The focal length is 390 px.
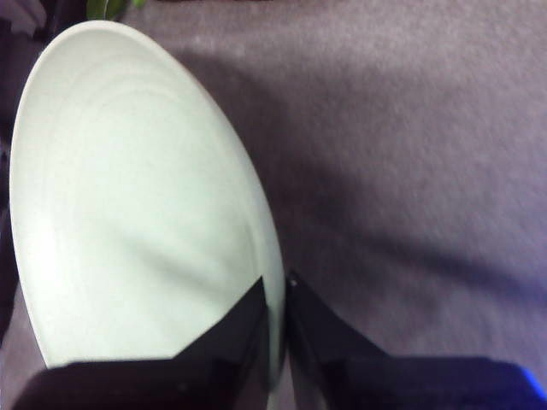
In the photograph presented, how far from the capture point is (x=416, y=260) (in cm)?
16.5

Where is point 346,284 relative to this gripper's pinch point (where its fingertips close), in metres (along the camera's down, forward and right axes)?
(0.009, 0.046, 0.031)

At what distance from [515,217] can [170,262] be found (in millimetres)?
145

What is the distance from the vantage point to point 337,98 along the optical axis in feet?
0.609

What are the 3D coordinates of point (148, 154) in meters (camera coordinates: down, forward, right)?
(-0.023, 0.175, -0.059)

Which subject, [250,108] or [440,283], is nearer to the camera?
[440,283]

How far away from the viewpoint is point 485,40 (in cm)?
15.8

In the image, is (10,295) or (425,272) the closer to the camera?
(425,272)

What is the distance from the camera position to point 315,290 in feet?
0.608

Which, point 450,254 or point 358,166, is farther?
point 358,166

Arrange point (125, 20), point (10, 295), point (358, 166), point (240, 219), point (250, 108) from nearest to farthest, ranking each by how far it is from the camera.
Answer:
point (240, 219), point (358, 166), point (250, 108), point (125, 20), point (10, 295)

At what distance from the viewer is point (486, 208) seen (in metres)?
0.154

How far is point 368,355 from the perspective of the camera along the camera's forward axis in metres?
0.079

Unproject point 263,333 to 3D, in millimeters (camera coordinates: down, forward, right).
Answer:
(32, 97, -4)

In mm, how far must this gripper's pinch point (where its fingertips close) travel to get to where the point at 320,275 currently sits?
56

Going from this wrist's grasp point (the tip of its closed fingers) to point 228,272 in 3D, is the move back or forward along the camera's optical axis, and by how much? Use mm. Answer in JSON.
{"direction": "forward", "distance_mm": 23}

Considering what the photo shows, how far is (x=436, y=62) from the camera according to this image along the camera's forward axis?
0.545ft

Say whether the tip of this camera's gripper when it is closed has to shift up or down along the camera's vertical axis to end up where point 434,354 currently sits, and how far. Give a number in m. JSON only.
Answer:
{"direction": "down", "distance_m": 0.034}

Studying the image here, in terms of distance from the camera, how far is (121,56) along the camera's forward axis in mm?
152

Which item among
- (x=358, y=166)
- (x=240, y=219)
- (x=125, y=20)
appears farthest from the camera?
(x=125, y=20)

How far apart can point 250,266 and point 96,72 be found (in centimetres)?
10.7

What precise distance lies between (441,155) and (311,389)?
0.387ft

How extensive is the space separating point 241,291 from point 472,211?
0.318ft

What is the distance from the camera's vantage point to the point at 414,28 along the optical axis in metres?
0.172

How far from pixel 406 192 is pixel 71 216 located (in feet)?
0.583

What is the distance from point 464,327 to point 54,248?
21.5 centimetres

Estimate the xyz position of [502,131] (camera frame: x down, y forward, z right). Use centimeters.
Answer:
(-2.9, 15.3, 8.7)
